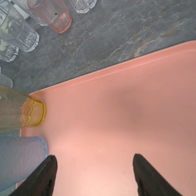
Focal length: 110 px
Laterally, the bare tray seen at column 144, row 110 lies away from the gripper tips by 8.2cm to the right.
The along-axis distance from the fingertips to the bare tray seen at column 144, row 110 works out to 8.5cm.
